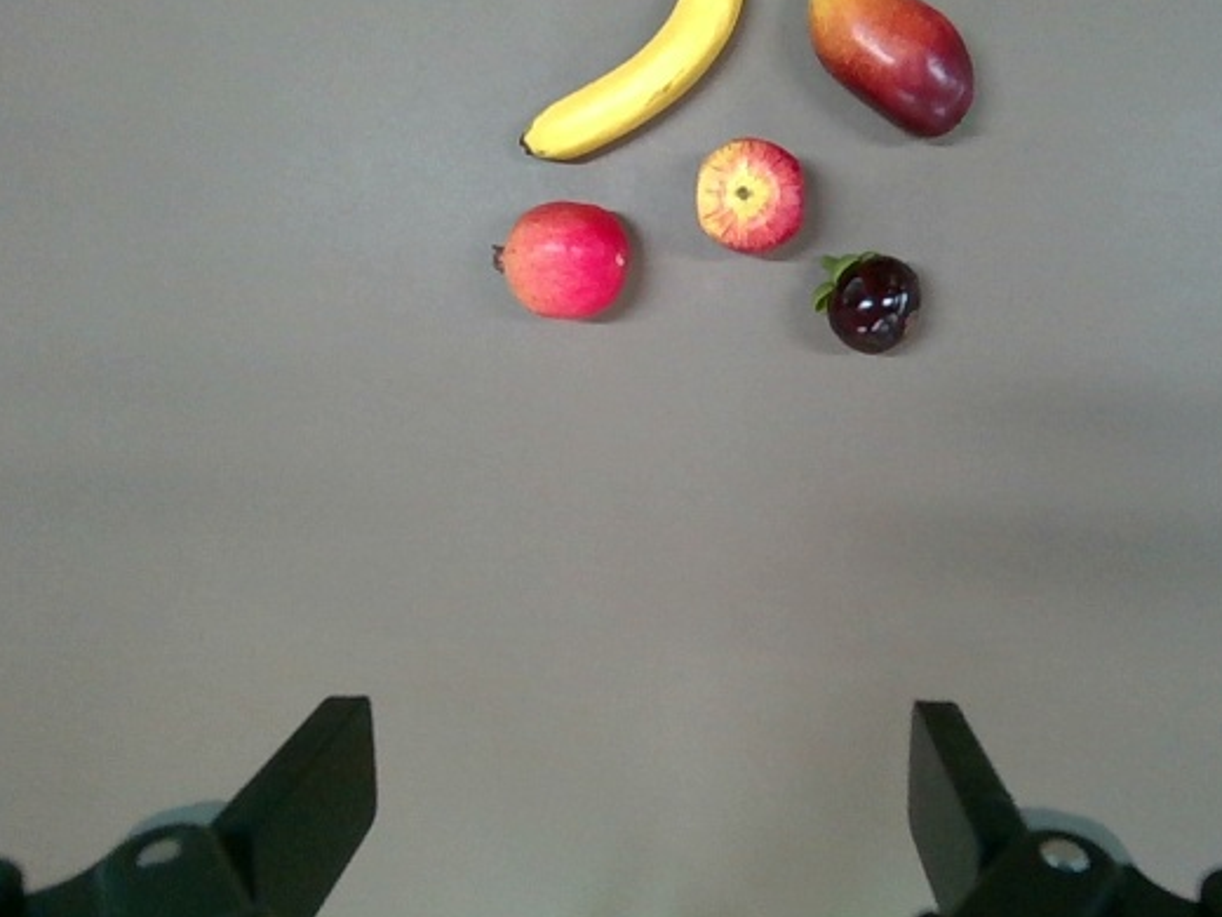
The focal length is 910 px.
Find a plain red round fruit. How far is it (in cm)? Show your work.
Position in the image: (565, 259)
Opposite edges: (501, 260), (628, 260)
Apparent size = 628 - 501 = 127 px
Real size: about 7.9 cm
Distance = focal length * real size / apparent size = 910 * 7.9 / 127 = 56.6 cm
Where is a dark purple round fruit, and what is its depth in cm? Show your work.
Position in the image: (873, 302)
Opposite edges: (868, 255), (868, 353)
Apparent size = 353 - 255 = 98 px
Real size: about 6.1 cm
Distance = focal length * real size / apparent size = 910 * 6.1 / 98 = 56.6 cm
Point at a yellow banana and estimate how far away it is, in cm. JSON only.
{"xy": [652, 52], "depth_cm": 56.6}
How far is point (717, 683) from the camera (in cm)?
65.5
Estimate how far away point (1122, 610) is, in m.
0.609
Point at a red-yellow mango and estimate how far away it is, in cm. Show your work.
Position in the image: (891, 45)
Opposite edges: (856, 93), (925, 1)
Apparent size = sqrt((925 - 856)^2 + (93 - 1)^2) = 115 px
Real size: about 6.5 cm
Distance = focal length * real size / apparent size = 910 * 6.5 / 115 = 51.4 cm
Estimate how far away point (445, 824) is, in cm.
70.2
